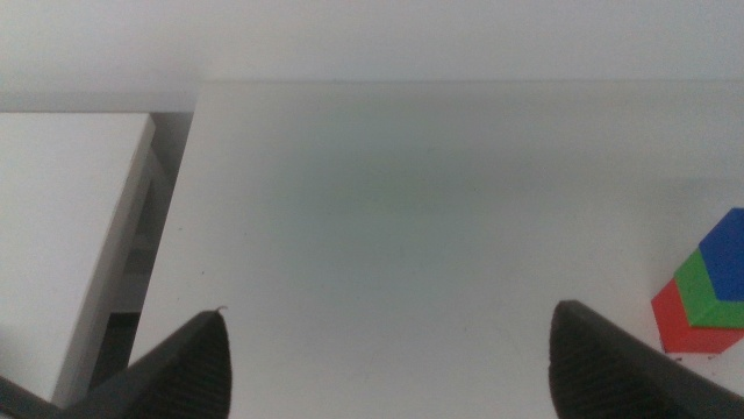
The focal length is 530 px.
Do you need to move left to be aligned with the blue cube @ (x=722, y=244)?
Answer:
no
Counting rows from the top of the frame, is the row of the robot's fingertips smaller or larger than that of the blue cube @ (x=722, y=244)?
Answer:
larger
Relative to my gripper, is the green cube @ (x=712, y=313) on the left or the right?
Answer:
right
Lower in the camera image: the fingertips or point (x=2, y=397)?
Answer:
point (x=2, y=397)
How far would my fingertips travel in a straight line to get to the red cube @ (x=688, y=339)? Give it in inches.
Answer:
17.2 in
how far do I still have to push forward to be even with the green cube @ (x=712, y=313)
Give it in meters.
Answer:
0.261 m
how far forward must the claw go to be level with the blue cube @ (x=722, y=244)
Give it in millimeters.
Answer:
260 mm
